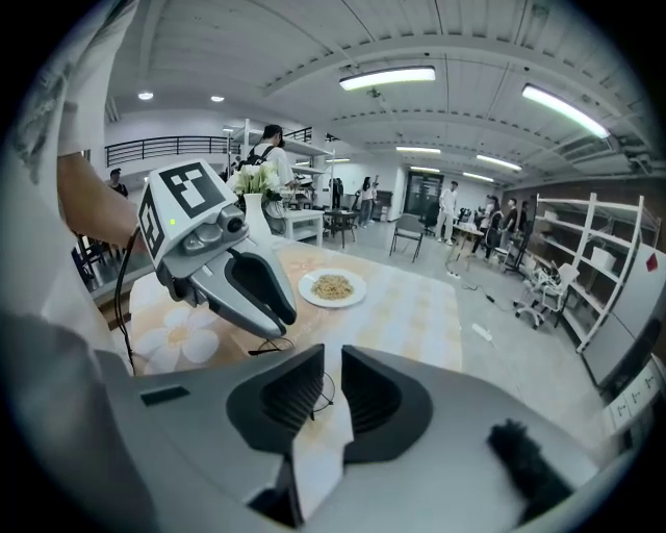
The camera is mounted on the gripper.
Q: Identify the one closer to the camera: pixel x=245, y=287 or pixel x=445, y=145.
A: pixel x=245, y=287
Q: Next: pixel x=351, y=186 or pixel x=310, y=167, which is closer to the camera?
A: pixel x=310, y=167
Q: Check the photo: how much farther is pixel x=434, y=336 than pixel x=226, y=208 in centimeters? Number only.
A: 10.1
